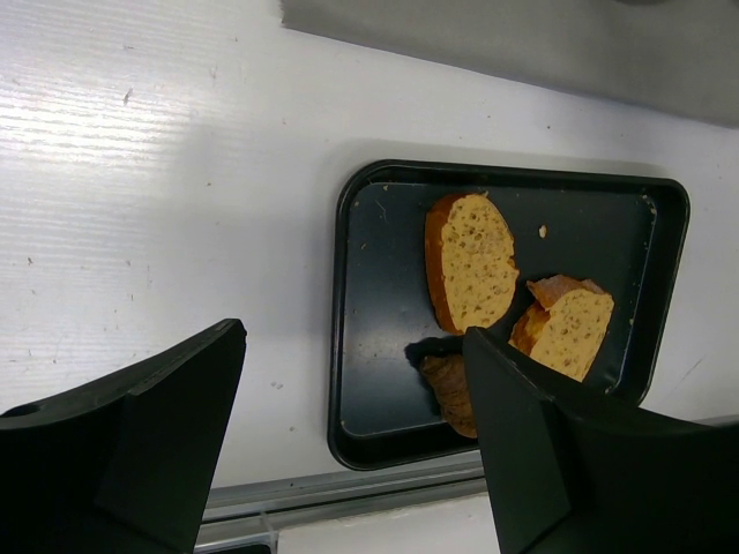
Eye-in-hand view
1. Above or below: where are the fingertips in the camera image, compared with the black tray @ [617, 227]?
below
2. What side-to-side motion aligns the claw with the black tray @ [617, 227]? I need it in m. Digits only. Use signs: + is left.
-0.235
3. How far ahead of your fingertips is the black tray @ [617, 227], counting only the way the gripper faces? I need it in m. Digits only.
0.226
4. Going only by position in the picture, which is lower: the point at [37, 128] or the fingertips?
the fingertips
